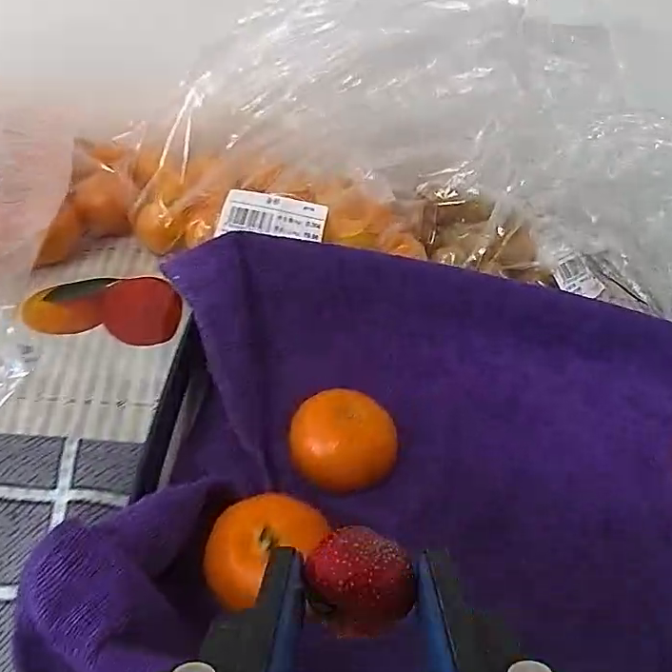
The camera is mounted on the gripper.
Which direction, right or left, would a robot push the purple towel seen at 540,385 to get it to the red strawberry seen at 359,580? Answer: left
Is the red strawberry seen at 359,580 narrow enough to be grasped by fingers that can open only to 0.041 metres? Write 1 for yes and 0 for no. Answer: 1
To drag the purple towel seen at 540,385 across to the red strawberry seen at 359,580, does it go up or down in the image? Answer: down
With respect to the camera, is the purple towel seen at 540,385 moved farther or closer when it's brought to the red strawberry seen at 359,580? Answer: closer
